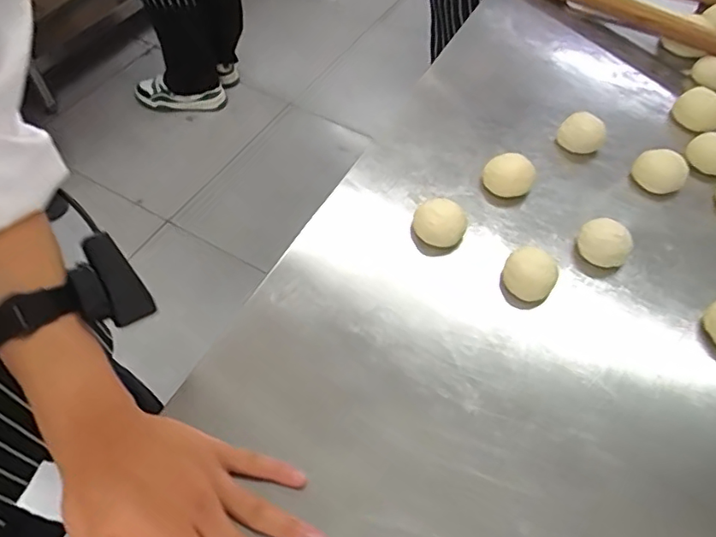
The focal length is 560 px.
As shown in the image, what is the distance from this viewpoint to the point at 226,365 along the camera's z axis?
0.467 meters

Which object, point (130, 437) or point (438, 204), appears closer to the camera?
point (130, 437)

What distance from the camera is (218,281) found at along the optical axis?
4.655 feet

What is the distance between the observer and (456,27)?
1.264 metres

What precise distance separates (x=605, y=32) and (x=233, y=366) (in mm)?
679

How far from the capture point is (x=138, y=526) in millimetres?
345

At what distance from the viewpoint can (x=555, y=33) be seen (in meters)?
0.817

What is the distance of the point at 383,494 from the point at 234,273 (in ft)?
3.575

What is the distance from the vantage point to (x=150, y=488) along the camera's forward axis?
1.169ft

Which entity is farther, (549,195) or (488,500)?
(549,195)

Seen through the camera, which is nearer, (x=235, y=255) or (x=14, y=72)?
(x=14, y=72)

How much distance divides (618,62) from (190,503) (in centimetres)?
73.9

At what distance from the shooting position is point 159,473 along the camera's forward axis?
36.3 centimetres

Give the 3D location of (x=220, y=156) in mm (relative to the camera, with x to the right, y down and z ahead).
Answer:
(-443, -359, 1790)

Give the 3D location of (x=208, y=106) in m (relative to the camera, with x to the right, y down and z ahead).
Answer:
(-0.481, -0.520, 1.786)

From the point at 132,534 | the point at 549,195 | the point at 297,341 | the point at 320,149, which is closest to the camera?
the point at 132,534

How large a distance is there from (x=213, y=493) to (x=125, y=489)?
5.5 cm

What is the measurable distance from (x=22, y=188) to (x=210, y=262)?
3.633 feet

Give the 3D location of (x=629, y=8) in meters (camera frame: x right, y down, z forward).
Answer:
(0.363, -0.348, 0.746)

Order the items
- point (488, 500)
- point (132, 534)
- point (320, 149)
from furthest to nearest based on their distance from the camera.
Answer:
point (320, 149) → point (488, 500) → point (132, 534)

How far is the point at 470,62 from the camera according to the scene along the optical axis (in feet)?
4.543

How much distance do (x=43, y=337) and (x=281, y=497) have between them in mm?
194

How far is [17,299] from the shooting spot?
35.4cm
